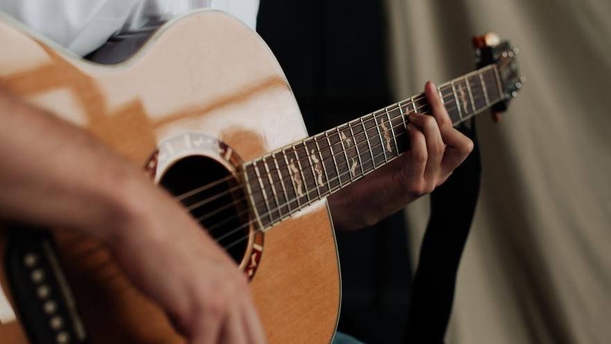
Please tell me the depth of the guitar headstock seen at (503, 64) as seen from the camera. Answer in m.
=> It's 1.004 meters away.
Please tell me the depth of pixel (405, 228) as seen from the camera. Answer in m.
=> It's 1.305 meters away.
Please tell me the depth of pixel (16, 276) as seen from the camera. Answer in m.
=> It's 0.591 meters away.
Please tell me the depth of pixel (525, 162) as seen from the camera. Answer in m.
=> It's 1.242 meters away.
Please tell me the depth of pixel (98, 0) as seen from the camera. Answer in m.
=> It's 0.738 meters away.
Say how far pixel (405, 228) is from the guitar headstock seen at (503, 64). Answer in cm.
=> It's about 38.7 centimeters.
